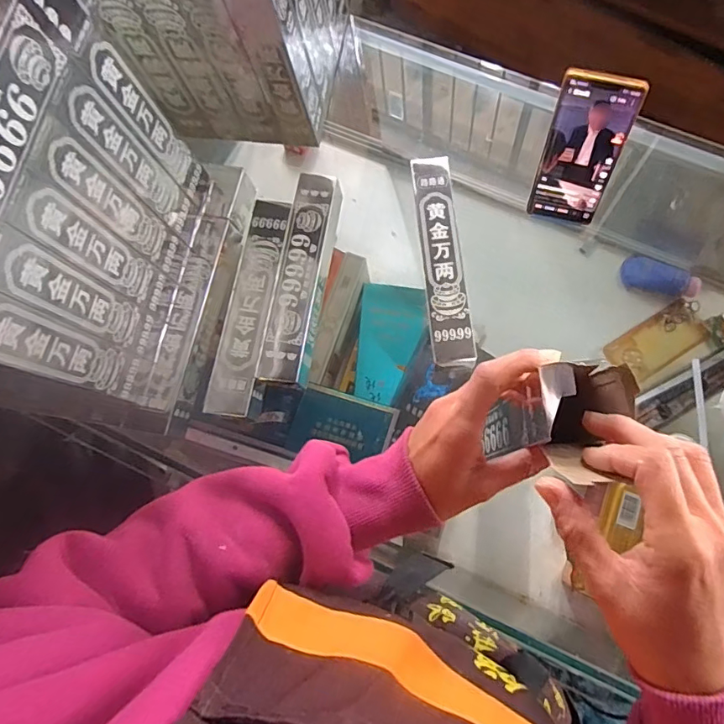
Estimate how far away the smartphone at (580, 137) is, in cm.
49.9
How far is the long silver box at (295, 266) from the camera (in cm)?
51.6
